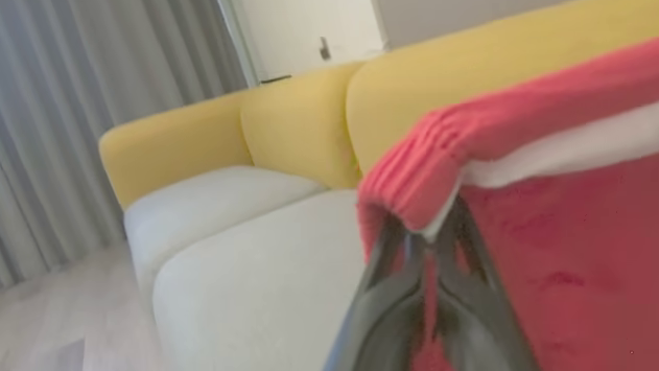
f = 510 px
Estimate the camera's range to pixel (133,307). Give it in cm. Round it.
Pixel (133,307) sits about 208cm away.
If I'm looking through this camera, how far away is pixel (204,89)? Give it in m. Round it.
Maybe 3.28m.
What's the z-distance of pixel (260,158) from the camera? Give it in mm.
Somewhere near 2348mm.
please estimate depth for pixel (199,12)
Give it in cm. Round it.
About 324cm from the camera.
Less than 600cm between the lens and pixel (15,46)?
yes
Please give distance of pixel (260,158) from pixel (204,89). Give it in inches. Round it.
That's roughly 45in.
